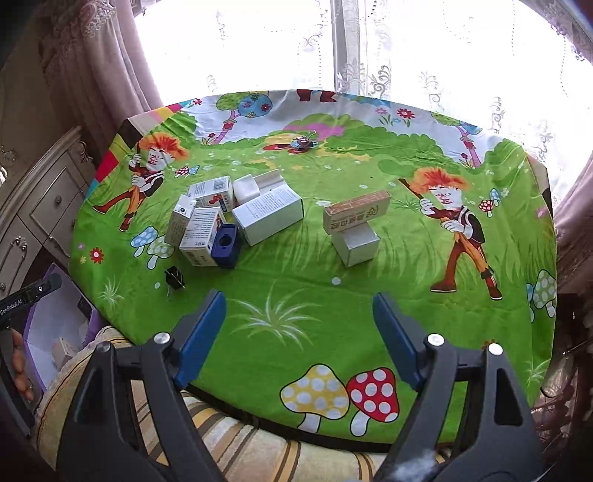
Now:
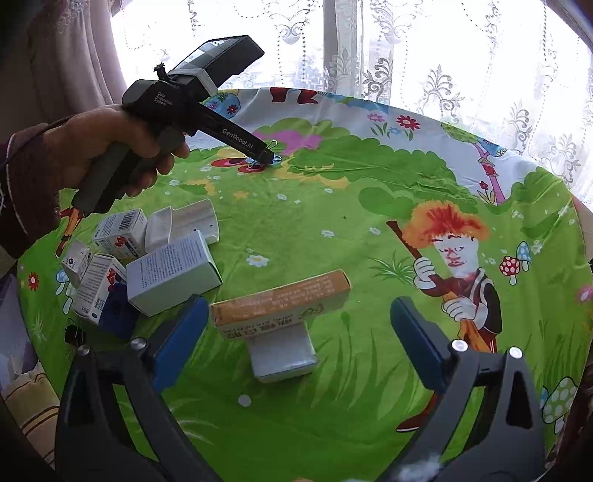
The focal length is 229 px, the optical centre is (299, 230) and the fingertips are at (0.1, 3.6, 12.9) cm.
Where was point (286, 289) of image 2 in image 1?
[360, 197]
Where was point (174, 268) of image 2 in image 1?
[277, 205]
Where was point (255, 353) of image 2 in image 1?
[346, 238]
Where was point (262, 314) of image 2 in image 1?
[352, 208]
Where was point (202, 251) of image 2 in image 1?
[294, 194]
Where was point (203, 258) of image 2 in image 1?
[297, 197]
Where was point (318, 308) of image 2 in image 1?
[375, 209]
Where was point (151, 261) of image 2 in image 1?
[255, 204]
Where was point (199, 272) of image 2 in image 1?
[294, 207]
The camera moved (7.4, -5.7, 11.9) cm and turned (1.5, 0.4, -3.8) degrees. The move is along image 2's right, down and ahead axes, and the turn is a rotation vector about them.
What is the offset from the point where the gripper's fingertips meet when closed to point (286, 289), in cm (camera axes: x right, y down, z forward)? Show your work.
Match in image 1: (360, 197)
Lens distortion: small
Corrected for the turn = (360, 197) rotated by (-1.5, -0.4, 3.8) degrees = (360, 207)
Shift in y = 207 - 289 = -82 px
Pixels from centre = 207 - 230 = -23 px
Depth = (focal length * move down - pixels from centre * move ahead) / shift = (229 * (-5.7) - (-23) * 11.9) / (-82) = (-1305.3 - (-273.7)) / (-82) = -1031.6 / (-82) = 12.6 cm
Right of the camera = (x - centre x) * depth / focal length = (286 - 299) * 12.6 / 229 = -0.7 cm
Down from the camera = (y - centre y) * depth / focal length = (289 - 230) * 12.6 / 229 = 3.2 cm
From the fingertips = (right, down, depth) - fingertips = (-0.7, 3.2, 12.6) - (0.1, 3.6, 12.9) = (-0.8, -0.4, -0.3) cm
Between the fingers? yes
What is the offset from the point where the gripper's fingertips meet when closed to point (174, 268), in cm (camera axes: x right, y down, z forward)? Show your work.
Match in image 1: (277, 205)
Lens distortion: too large to triangulate
Depth: about 16.4 cm
Right of the camera: about -10.2 cm
Down from the camera: about 3.1 cm
From the fingertips = (right, down, depth) - fingertips = (-10.2, 3.1, 16.4) - (0.1, 3.6, 12.9) = (-10.3, -0.5, 3.5) cm
Between the fingers? no
